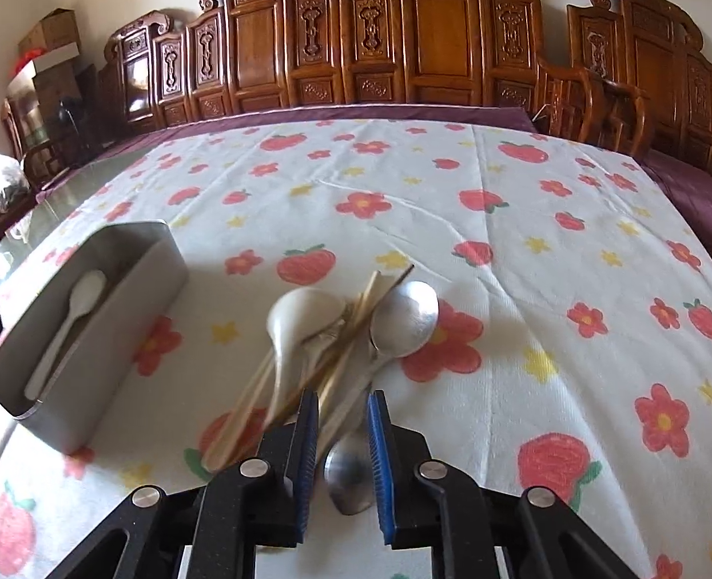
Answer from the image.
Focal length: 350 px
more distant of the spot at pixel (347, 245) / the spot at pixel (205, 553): the spot at pixel (347, 245)
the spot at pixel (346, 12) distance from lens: 971 millimeters
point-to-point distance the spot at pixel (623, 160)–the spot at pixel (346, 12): 1037 millimeters
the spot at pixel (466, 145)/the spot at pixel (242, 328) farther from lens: the spot at pixel (466, 145)
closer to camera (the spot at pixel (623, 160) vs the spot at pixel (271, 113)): the spot at pixel (623, 160)
